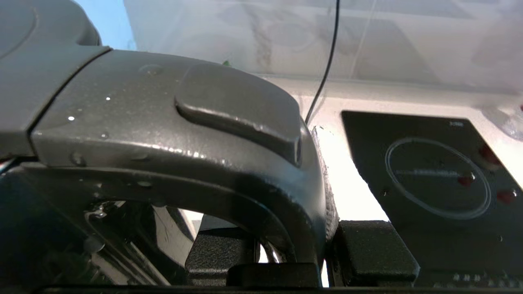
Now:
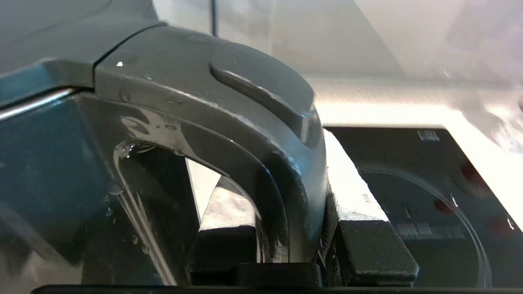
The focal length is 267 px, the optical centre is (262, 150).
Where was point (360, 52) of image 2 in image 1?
[411, 67]
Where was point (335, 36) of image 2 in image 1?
[395, 57]
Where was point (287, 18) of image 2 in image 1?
[366, 45]
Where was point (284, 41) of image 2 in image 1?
[362, 59]
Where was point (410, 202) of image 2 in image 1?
[445, 159]
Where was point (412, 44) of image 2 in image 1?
[447, 63]
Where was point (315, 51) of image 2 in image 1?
[381, 66]
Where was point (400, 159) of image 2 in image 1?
[438, 136]
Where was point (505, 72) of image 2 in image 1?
[513, 84]
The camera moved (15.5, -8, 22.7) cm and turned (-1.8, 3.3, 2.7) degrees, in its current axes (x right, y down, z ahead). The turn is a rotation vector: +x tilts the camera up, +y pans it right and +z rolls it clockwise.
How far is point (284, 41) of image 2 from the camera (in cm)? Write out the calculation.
Match in image 1: (362, 59)
Lens distortion: small
Without the rotation = (362, 59) rotated by (1.8, -3.3, -2.7) degrees = (341, 47)
Shift in x = 341 − 284 = 57 px
Pixels from centre = 341 − 262 = 79 px
Depth = (focal length × move right − pixels from centre × move ahead) ÷ shift = (267 × 15.5 − 79 × 22.7) ÷ 57 = (4138.5 − 1793.3) ÷ 57 = 2345.2 ÷ 57 = 41.1 cm
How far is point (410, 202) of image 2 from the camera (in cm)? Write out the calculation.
Match in image 1: (445, 159)
Lens distortion: small
Without the rotation = (445, 159) rotated by (1.8, -3.3, -2.7) degrees = (423, 142)
Shift in y = 142 − 202 = -60 px
Pixels from centre = 142 − 150 = -8 px
Depth = (focal length × move down − pixels from centre × move ahead) ÷ shift = (267 × (-8) − (-8) × 22.7) ÷ (-60) = (-2136 − (-181.6)) ÷ (-60) = -1954.4 ÷ (-60) = 32.6 cm
